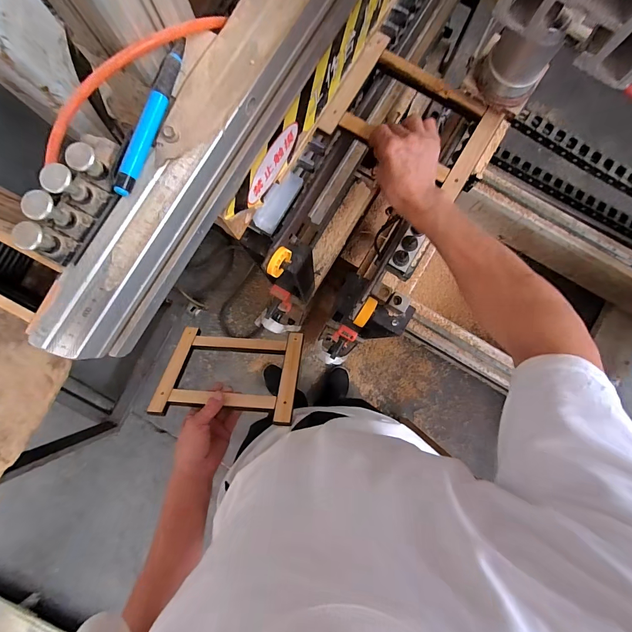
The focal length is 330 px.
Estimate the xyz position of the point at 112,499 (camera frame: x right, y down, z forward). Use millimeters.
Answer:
(-975, 879, 1569)

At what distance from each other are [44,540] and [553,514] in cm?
223.3

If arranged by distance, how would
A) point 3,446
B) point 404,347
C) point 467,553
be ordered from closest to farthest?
point 467,553, point 3,446, point 404,347

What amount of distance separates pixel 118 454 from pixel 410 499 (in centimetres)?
170.4

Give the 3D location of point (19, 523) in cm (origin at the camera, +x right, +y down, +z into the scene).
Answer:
(-142.6, 99.9, 157.6)

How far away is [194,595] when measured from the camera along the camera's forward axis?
0.760ft

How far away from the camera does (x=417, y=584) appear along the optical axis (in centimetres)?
17.4

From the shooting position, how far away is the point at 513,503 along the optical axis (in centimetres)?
22.5

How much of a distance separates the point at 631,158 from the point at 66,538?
3341 millimetres

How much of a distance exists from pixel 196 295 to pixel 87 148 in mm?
1379

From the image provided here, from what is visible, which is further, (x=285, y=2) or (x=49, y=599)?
(x=49, y=599)

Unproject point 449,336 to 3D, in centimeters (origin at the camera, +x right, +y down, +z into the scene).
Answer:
(49.2, 7.5, 121.2)

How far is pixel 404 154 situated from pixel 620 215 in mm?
1559

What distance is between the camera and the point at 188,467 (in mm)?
463

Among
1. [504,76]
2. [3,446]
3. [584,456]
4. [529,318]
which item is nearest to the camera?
[584,456]

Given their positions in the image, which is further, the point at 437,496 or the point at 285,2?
the point at 285,2

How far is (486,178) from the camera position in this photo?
4.196 feet

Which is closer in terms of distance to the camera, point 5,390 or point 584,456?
point 584,456

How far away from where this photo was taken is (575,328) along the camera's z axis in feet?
1.070

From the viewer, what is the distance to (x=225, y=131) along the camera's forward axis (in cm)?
26.3

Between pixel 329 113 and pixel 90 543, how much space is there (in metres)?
2.088

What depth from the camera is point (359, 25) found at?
1.274ft

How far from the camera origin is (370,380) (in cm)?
149.5
